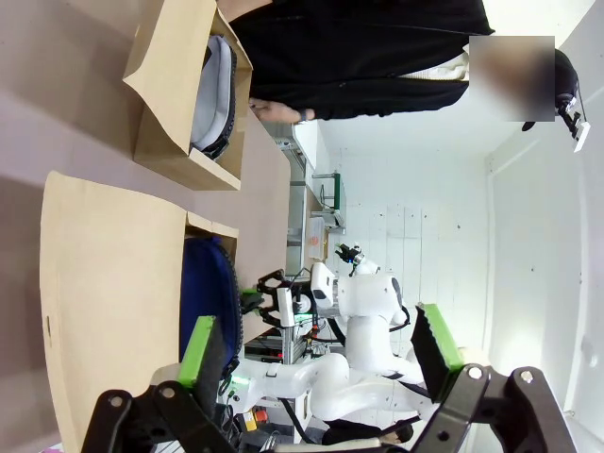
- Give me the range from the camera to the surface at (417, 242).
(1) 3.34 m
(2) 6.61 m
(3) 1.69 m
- (1) 3.34 m
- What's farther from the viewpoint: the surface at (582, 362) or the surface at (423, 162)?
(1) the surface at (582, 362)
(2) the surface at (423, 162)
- (2) the surface at (423, 162)
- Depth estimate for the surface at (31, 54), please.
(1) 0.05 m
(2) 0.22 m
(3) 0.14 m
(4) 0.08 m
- (2) 0.22 m
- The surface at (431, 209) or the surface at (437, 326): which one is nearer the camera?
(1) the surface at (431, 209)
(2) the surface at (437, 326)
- (2) the surface at (437, 326)
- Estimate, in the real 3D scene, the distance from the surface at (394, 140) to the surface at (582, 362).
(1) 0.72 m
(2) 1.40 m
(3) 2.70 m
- (3) 2.70 m
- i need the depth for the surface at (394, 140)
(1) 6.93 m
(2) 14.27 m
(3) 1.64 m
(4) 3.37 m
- (4) 3.37 m
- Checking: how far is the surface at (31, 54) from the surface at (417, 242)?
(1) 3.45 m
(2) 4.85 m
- (1) 3.45 m
